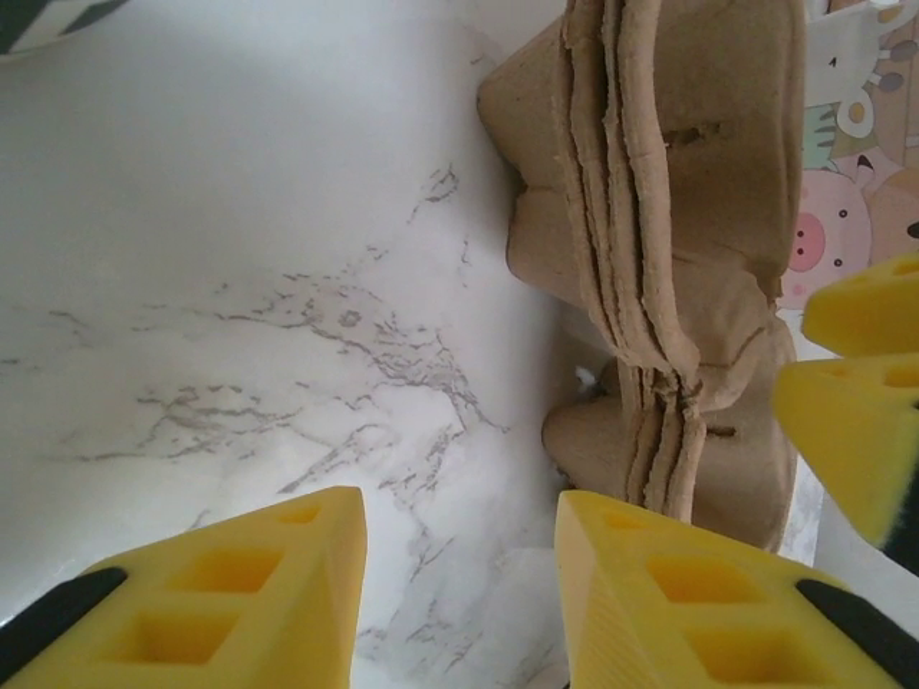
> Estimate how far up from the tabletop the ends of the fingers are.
~4.6 centimeters
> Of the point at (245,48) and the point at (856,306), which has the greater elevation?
the point at (856,306)
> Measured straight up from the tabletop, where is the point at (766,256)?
~5.5 centimeters
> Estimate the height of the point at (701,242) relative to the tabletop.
~3.8 centimeters
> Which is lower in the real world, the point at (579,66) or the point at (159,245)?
the point at (159,245)
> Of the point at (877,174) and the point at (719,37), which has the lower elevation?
the point at (719,37)
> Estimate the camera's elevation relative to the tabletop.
~10.7 centimeters
